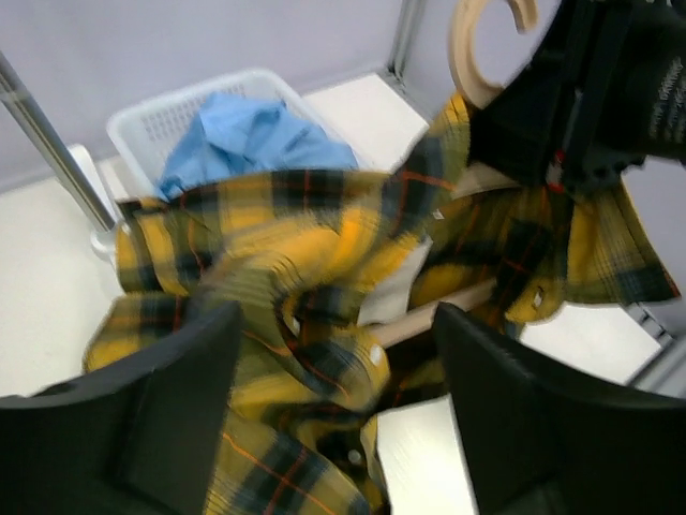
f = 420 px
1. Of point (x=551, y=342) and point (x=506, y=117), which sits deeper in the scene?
Point (x=551, y=342)
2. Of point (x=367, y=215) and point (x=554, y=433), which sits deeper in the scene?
Point (x=367, y=215)
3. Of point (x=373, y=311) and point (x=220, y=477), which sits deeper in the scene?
Point (x=373, y=311)
